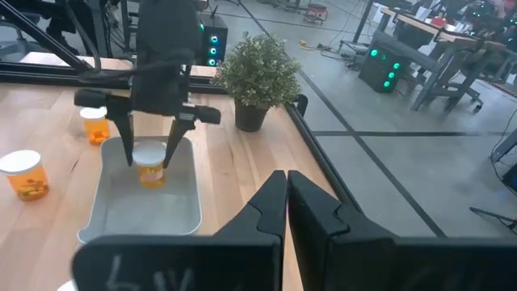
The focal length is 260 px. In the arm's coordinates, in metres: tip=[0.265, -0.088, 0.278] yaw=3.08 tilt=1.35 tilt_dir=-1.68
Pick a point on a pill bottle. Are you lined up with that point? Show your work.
Pill bottle: at (20, 164)
Spot straight below the gripper: below the picture
Error right in the picture ≈ -0.305 m
Error up in the picture ≈ 0.202 m
Picture right, in the arm's axes = (cos(yaw), sin(yaw)) = (cos(3.08), sin(3.08)) = (-0.998, 0.062)
Picture up, in the arm's axes = (-sin(yaw), cos(yaw)) = (-0.062, -0.998)
Move = error right × picture right + error up × picture up = -0.305 × (-0.998, 0.062) + 0.202 × (-0.062, -0.998) = (0.292, -0.221) m
Target = tip + move = (0.265, -0.088) + (0.292, -0.221) = (0.557, -0.309) m
Distance to move = √(0.292² + (-0.221)²) = 0.366 m
Lined up (within 0.02 m)? 0.366 ≥ 0.02, so no
